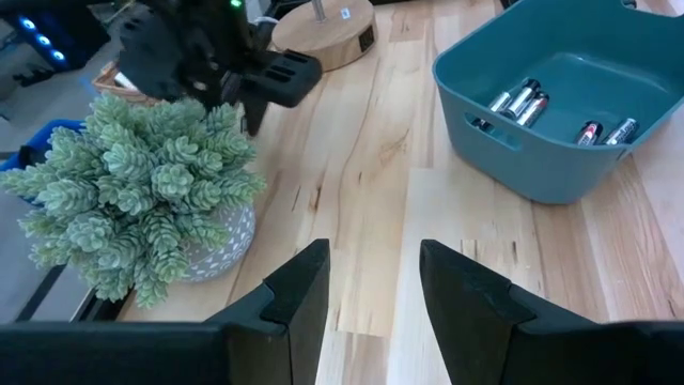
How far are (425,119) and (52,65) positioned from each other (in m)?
3.639

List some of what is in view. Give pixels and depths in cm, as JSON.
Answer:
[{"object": "tray", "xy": [502, 160], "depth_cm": 25.0}]

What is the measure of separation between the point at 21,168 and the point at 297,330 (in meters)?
2.364

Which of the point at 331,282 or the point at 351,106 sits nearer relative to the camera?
the point at 331,282

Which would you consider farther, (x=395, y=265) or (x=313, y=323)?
(x=395, y=265)

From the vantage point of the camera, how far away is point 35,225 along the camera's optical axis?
7.98 inches

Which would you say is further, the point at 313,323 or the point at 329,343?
the point at 329,343

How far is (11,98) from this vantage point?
2709mm

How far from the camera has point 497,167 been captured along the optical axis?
10.39 inches

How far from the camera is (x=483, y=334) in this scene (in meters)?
0.067

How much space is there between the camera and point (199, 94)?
253mm

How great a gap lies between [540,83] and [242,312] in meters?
0.364

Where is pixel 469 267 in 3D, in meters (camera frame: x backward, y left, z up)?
(-0.081, -0.029, -0.017)

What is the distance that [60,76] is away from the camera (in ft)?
9.149

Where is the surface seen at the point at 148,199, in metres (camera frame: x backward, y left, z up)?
(-0.198, 0.113, -0.002)

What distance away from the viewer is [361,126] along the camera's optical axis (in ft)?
1.175

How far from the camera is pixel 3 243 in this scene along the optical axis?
169.5 cm

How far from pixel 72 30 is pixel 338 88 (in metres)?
3.334
